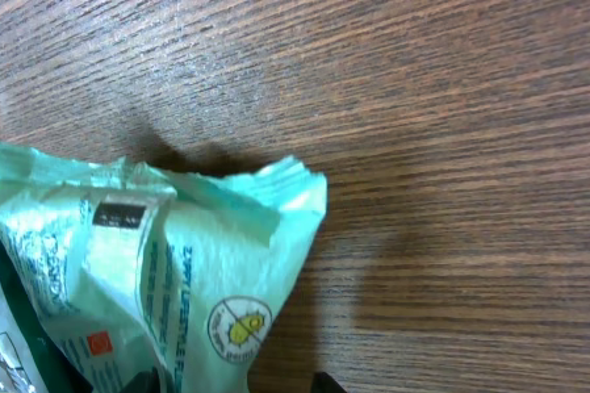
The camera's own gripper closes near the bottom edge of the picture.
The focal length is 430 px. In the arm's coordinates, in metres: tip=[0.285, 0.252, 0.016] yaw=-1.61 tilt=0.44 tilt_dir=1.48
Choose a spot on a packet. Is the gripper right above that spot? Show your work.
Packet: at (157, 254)
Where the gripper would land: (232, 392)
Gap right in the picture ~ -0.012 m
Gap up in the picture ~ 0.034 m
Picture right, in the arm's axes = (cos(yaw), sin(yaw)) = (cos(-1.61), sin(-1.61)) = (-0.039, -0.999)
Picture up, in the arm's axes = (-sin(yaw), cos(yaw)) = (0.999, -0.039)
Move = gap right * picture right + gap up * picture up = -0.012 * (-0.039, -0.999) + 0.034 * (0.999, -0.039) = (0.034, 0.011) m
Goal = tip + move = (0.285, 0.252) + (0.034, 0.011) = (0.319, 0.263) m
Distance to move = sqrt(0.034**2 + 0.011**2) = 0.036 m
Lined up (within 0.02 m)? 0.036 >= 0.02, so no
